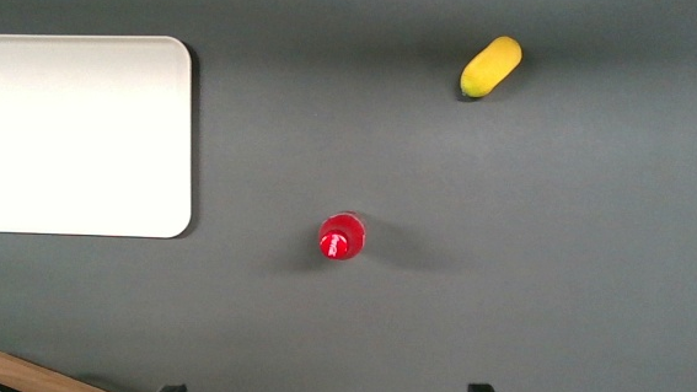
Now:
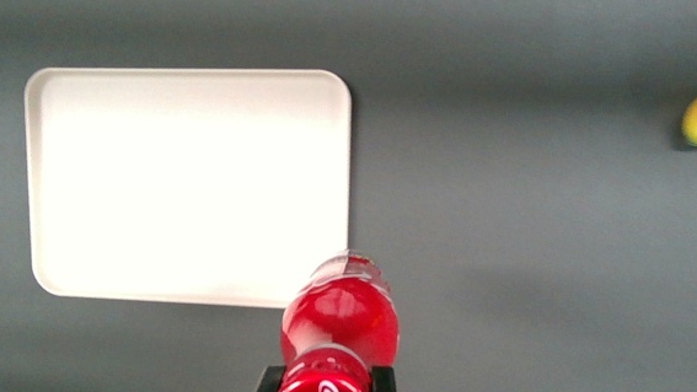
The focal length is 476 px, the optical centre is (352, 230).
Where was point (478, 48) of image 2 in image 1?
[295, 19]
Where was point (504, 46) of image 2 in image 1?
[316, 16]
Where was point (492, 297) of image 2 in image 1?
[315, 227]
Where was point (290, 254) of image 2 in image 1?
[148, 194]
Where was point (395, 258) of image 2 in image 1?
[234, 195]
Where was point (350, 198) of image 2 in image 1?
[196, 145]
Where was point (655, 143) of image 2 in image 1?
[442, 94]
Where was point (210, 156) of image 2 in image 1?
[80, 112]
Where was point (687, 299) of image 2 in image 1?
[475, 224]
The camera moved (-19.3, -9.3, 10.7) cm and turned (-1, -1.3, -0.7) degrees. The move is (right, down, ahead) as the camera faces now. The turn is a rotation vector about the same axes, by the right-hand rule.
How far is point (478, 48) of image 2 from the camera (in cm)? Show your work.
Match in image 1: (295, 19)
Lens distortion: small
With the camera's turn undone = (295, 19) rotated by (1, 1.3, 0.7) degrees = (308, 9)
Shift in x = 308 - 478 = -170 px
Pixels from centre = 308 - 352 = -44 px
Depth = (focal length * move right - pixels from centre * move ahead) / shift = (476 * (-19.3) - (-44) * 10.7) / (-170) = (-9186.8 - (-470.8)) / (-170) = -8716 / (-170) = 51.3 cm
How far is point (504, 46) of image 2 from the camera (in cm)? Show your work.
Match in image 1: (316, 16)
Lens distortion: small
With the camera's turn undone = (316, 16) rotated by (1, 1.3, 0.7) degrees = (329, 6)
Shift in x = 329 - 504 = -175 px
Pixels from centre = 329 - 352 = -23 px
Depth = (focal length * move right - pixels from centre * move ahead) / shift = (476 * (-19.3) - (-23) * 10.7) / (-175) = (-9186.8 - (-246.1)) / (-175) = -8940.7 / (-175) = 51.1 cm
